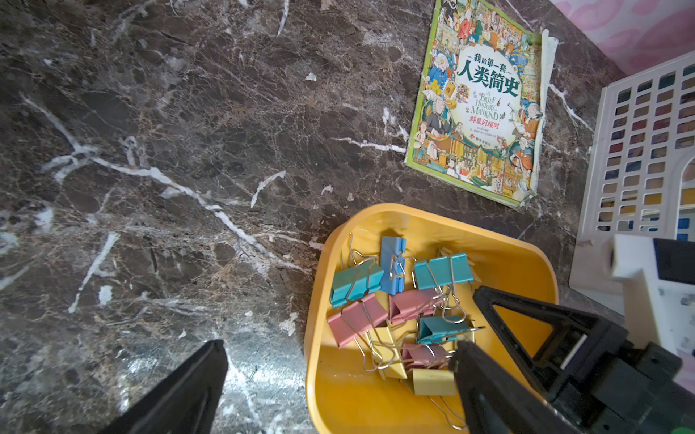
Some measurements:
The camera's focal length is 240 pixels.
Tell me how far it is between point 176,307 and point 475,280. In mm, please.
297 millimetres.
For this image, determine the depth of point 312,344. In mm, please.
155 millimetres.
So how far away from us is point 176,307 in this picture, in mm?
187 millimetres.
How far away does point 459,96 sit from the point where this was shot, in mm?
288 millimetres.
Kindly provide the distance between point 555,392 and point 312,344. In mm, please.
169 millimetres.
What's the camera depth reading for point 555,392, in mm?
165 millimetres.
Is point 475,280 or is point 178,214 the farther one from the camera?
Point 475,280.
